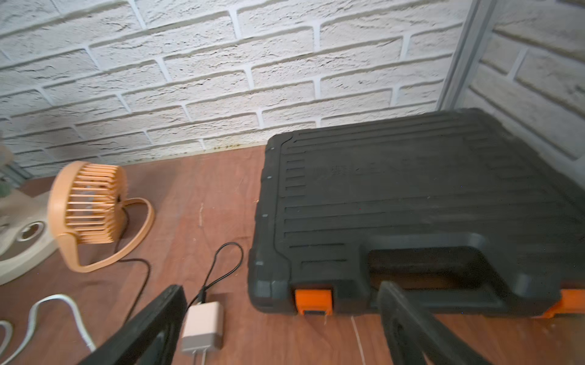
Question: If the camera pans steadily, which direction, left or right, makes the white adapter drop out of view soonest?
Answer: right

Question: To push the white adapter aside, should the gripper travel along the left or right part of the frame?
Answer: left

